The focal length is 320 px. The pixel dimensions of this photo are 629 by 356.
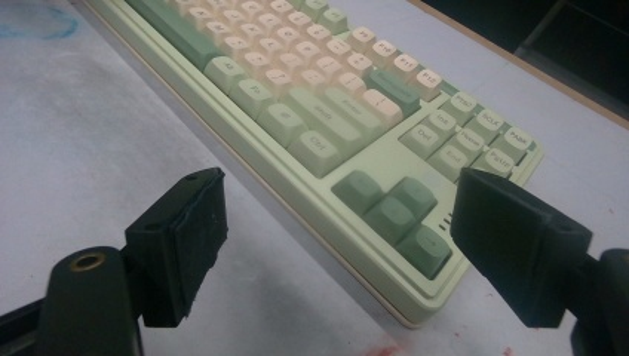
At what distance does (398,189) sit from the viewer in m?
0.15

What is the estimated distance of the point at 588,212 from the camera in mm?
228

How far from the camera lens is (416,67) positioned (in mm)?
213

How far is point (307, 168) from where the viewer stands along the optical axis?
15.4 cm

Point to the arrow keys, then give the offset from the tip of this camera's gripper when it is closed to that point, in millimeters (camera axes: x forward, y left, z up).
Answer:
(393, 206), offset (30, -26, -6)

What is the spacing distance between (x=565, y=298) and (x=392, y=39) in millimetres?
313

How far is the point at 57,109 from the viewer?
0.17 meters

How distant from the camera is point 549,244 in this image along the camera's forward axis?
2.66 inches

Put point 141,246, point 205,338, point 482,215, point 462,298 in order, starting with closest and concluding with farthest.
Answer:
point 141,246, point 482,215, point 205,338, point 462,298

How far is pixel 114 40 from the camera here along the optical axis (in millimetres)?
213

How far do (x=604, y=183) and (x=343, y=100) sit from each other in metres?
0.24

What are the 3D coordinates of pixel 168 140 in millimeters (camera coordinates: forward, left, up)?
(171, 77, 20)

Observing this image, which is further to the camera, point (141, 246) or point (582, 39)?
point (582, 39)

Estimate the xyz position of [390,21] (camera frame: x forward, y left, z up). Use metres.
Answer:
(0.361, -0.087, 0.176)

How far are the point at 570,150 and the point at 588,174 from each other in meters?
0.03

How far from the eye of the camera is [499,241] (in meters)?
0.08

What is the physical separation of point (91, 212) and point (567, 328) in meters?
0.23
